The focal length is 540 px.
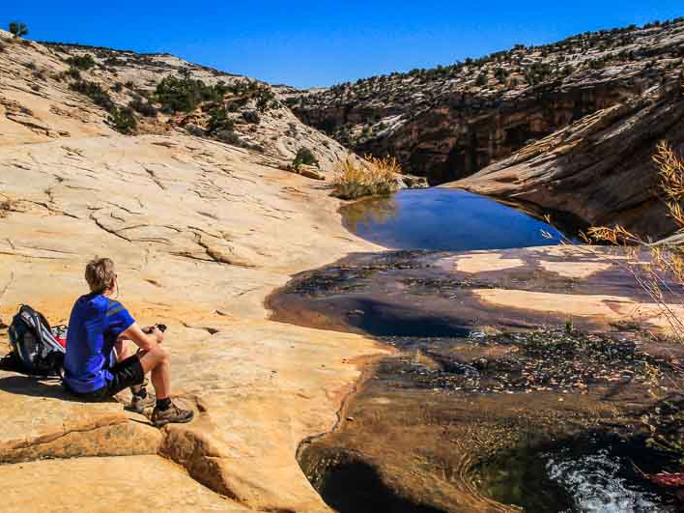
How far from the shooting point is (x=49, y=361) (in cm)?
417

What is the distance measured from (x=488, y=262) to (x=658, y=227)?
228 inches

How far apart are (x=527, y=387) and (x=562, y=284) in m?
3.91

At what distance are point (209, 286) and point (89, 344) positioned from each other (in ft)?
16.1

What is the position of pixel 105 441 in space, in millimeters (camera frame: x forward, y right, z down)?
(3430, -1471, 1157)

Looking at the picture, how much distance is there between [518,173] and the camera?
20.3 meters

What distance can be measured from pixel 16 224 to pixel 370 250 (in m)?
6.78

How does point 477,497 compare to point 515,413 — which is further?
point 515,413

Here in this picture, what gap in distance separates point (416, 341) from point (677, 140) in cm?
1115

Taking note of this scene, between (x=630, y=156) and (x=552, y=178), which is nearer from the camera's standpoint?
(x=630, y=156)

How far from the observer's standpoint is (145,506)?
2.77 metres

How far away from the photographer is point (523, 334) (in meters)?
6.40

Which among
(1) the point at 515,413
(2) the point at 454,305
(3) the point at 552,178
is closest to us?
(1) the point at 515,413

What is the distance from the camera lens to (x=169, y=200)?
1249cm

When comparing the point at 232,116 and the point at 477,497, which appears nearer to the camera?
the point at 477,497

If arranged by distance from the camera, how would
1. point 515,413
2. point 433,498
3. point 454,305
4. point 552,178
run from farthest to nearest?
point 552,178 → point 454,305 → point 515,413 → point 433,498

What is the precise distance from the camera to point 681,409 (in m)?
4.26

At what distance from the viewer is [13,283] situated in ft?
23.2

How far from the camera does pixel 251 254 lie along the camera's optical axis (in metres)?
10.6

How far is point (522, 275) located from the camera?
8.91 meters

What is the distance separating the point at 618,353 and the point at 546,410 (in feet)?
5.52

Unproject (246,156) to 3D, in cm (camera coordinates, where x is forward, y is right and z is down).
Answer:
(1937, -337, -353)

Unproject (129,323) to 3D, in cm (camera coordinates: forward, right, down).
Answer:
(394, -152, 48)
